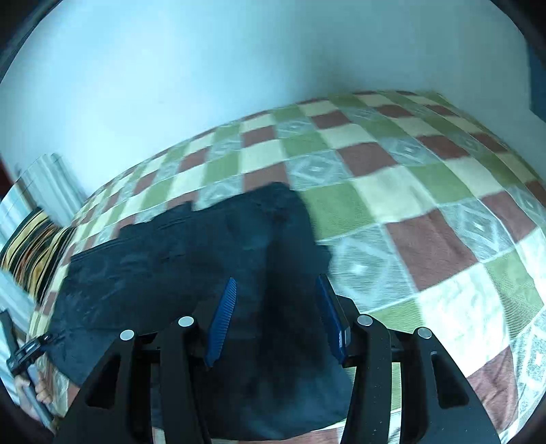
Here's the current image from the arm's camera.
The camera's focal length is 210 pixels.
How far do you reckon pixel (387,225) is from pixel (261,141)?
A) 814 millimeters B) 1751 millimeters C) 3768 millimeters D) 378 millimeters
D

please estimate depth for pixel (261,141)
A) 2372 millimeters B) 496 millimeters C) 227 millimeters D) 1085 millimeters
B

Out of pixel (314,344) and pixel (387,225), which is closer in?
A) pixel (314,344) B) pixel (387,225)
A

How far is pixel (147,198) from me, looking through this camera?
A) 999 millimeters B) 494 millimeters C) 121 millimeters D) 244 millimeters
B

